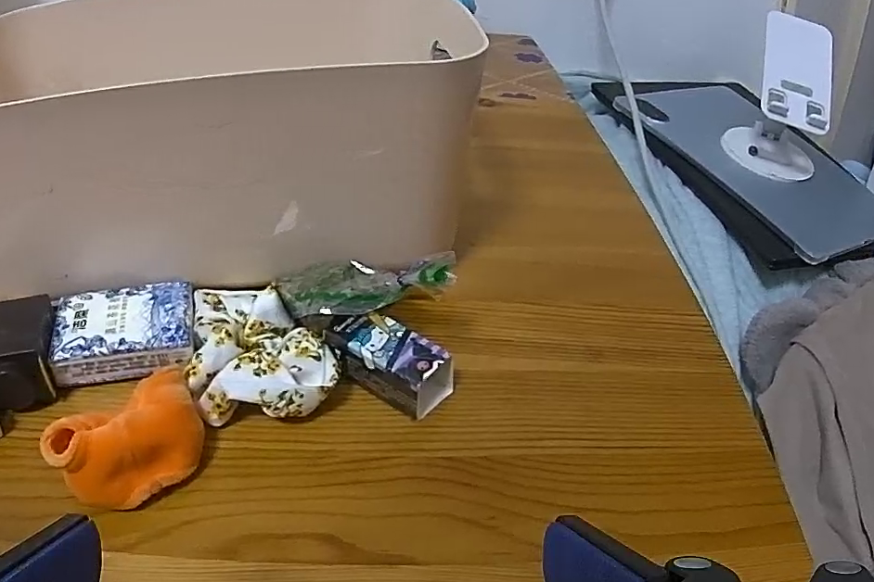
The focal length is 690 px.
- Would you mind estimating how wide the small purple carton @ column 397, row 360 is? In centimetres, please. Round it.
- The small purple carton @ column 397, row 360: about 3 cm.
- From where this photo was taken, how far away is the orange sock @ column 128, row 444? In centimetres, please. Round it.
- Close to 24 cm.
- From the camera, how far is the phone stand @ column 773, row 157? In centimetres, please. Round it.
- 54 cm or so.
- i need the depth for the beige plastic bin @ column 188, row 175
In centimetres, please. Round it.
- Maybe 28 cm.
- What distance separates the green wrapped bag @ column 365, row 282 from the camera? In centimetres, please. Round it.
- Maybe 29 cm.
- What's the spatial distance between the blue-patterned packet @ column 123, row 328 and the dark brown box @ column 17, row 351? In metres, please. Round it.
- About 0.05 m apart.
